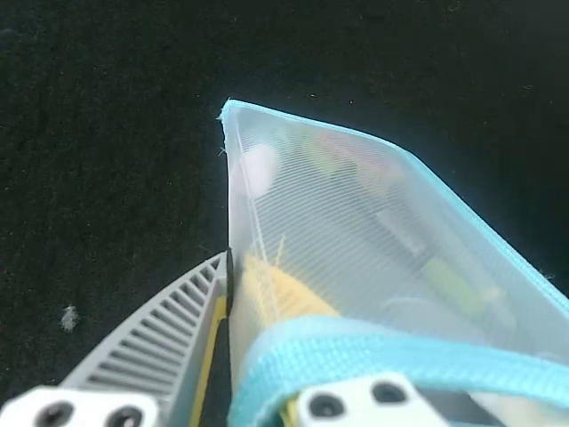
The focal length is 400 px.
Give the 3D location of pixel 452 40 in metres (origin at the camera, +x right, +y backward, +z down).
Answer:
(0.148, -0.339, -0.140)

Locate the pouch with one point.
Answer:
[356, 223]

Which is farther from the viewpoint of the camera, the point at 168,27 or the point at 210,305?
the point at 168,27

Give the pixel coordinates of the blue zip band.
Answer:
(382, 351)

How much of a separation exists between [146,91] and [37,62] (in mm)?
72

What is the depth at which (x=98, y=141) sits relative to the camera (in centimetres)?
25.4

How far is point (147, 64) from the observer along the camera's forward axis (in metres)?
0.280

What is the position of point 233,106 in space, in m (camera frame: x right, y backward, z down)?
(-0.028, -0.275, -0.069)

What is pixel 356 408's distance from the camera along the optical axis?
6.9cm

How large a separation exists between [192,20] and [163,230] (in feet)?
0.534

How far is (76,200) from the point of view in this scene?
0.786ft

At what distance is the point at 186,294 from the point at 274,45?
0.238 meters

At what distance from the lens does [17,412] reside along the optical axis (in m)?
0.067

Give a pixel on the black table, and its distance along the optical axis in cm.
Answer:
(108, 133), 25.7 cm

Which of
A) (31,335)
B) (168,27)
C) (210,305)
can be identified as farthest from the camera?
(168,27)

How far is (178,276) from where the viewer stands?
0.234m

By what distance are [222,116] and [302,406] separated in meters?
0.227

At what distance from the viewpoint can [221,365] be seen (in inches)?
8.57

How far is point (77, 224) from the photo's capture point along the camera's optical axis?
9.24 inches

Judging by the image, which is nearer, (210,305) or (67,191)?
(210,305)
